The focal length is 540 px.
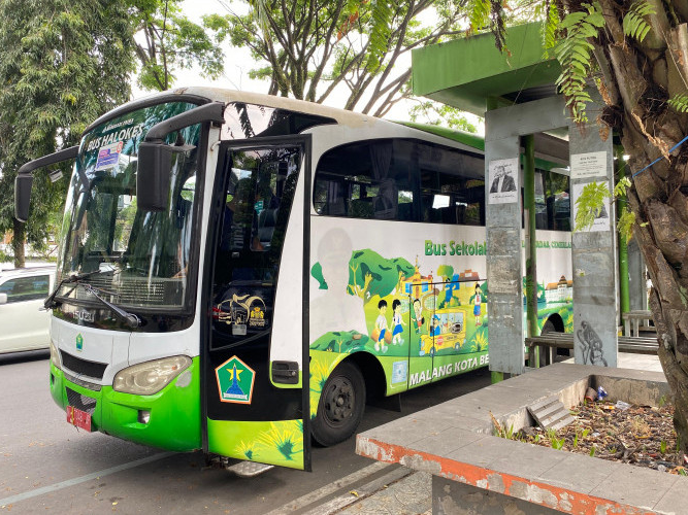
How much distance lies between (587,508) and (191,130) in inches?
139

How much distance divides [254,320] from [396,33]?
926 centimetres

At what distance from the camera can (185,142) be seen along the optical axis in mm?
4144

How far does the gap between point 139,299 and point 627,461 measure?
3.41 metres

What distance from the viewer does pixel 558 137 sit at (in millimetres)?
7767

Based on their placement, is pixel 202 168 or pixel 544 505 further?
pixel 202 168

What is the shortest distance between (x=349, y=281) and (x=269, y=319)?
124 centimetres

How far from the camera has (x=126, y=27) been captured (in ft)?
42.5

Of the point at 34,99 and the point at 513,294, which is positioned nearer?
the point at 513,294

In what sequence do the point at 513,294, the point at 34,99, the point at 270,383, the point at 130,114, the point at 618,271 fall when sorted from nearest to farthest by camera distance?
the point at 270,383 → the point at 130,114 → the point at 513,294 → the point at 618,271 → the point at 34,99

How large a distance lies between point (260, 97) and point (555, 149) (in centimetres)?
536

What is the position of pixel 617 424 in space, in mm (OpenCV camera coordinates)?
(1842, 1130, 3622)

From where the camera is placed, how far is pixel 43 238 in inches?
619

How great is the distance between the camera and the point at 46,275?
10.1m

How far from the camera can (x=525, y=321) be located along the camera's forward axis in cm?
734

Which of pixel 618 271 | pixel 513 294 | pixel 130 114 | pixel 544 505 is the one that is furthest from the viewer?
pixel 618 271

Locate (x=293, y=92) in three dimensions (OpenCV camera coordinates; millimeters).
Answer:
(-1122, -3673, 11875)

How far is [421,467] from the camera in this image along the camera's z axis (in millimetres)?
2731

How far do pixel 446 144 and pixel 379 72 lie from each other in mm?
6360

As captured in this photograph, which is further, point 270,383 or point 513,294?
point 513,294

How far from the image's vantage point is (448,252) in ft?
21.1

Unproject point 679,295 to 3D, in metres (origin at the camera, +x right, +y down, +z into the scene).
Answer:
(1.69, 0.19, 2.71)

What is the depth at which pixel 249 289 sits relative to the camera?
404cm
